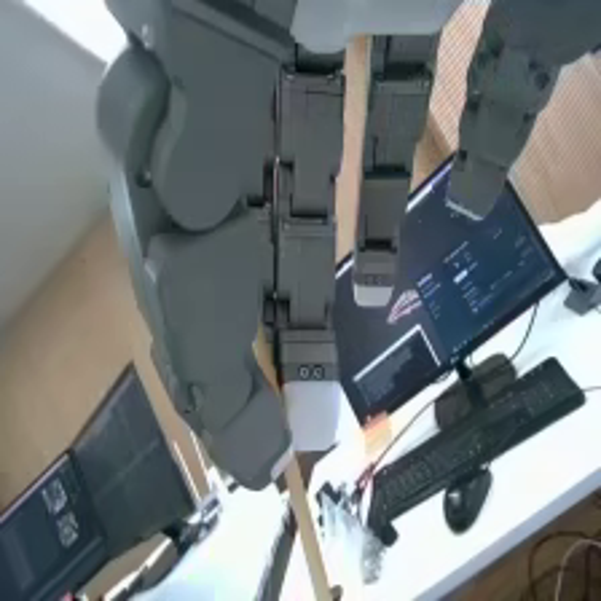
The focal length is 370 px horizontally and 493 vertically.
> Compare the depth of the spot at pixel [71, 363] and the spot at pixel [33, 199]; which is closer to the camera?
The spot at pixel [33, 199]
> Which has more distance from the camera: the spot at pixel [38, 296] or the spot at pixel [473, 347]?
The spot at pixel [38, 296]
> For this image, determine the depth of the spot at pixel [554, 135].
2.21m
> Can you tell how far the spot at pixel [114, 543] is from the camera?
1.09m
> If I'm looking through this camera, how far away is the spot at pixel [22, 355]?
3.05m
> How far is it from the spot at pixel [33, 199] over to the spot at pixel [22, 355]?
1.10m
